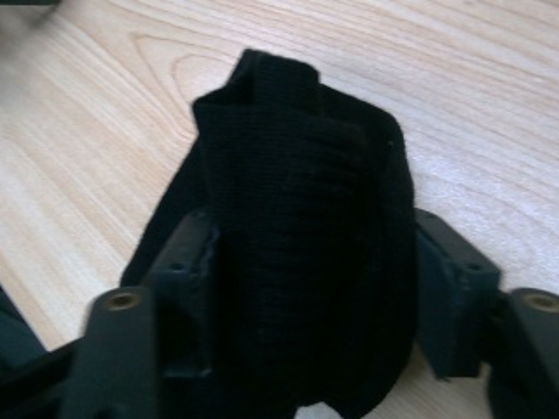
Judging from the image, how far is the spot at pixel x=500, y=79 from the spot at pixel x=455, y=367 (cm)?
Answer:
Approx. 8.3 cm
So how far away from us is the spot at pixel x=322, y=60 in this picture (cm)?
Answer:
Approx. 13.2 cm
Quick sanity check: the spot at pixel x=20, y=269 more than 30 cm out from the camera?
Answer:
No
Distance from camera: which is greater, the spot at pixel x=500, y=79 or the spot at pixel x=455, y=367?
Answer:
The spot at pixel x=500, y=79
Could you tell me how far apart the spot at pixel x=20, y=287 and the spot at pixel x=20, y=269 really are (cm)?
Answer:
Approx. 0.8 cm
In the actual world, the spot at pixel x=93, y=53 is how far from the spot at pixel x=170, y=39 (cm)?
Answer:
Approx. 4.5 cm
